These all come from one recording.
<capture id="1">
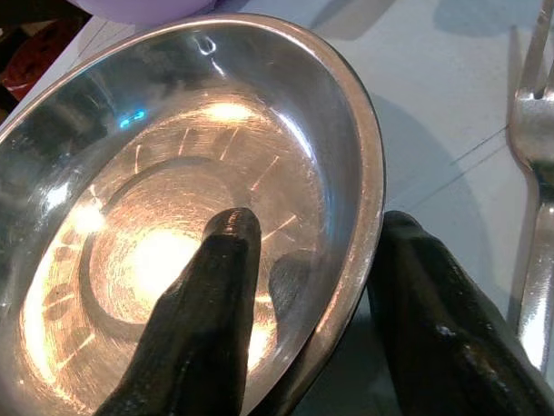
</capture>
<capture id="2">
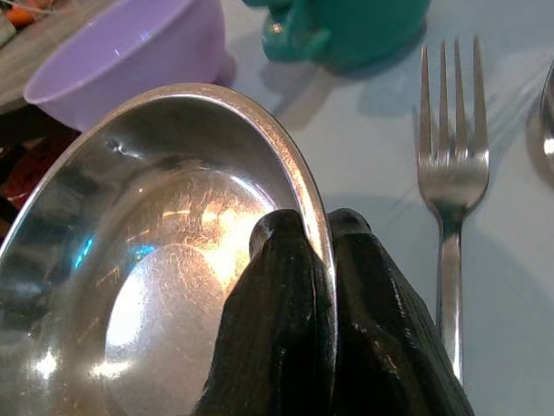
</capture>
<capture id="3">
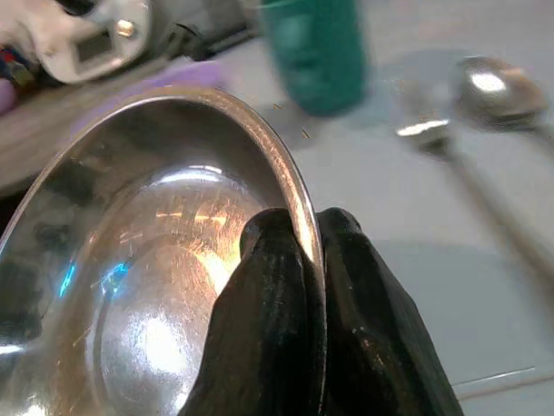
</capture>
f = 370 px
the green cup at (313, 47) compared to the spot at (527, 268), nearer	the spot at (527, 268)
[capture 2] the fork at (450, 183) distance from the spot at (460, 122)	2.8 cm
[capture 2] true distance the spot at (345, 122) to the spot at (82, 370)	15.5 cm
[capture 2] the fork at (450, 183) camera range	12.5 cm
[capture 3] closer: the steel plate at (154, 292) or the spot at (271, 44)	the steel plate at (154, 292)
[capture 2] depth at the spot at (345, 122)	16.8 cm
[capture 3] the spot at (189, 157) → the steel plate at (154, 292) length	5.7 cm
